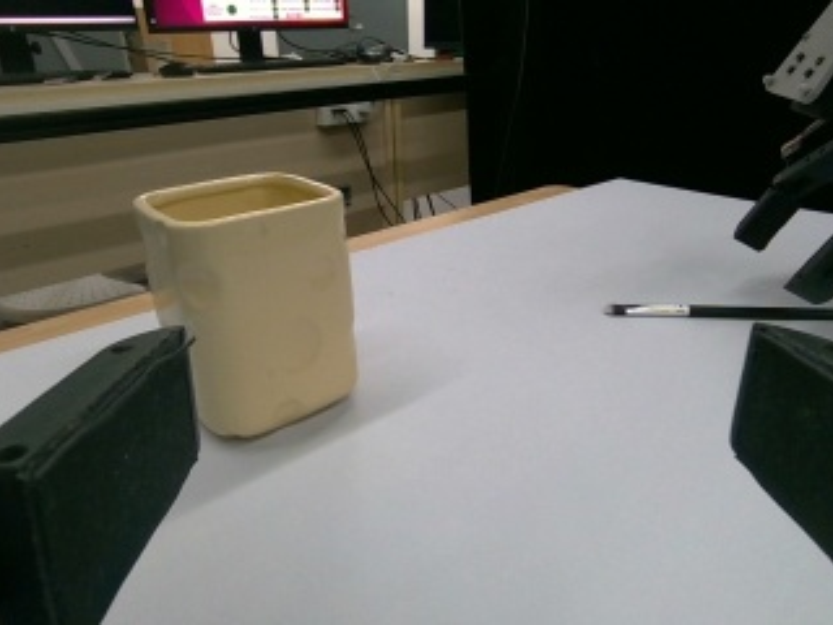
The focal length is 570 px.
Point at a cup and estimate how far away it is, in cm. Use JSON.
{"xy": [245, 238], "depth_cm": 23.1}
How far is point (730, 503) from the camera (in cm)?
22.3
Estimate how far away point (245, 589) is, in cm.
19.8
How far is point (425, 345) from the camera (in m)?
0.35
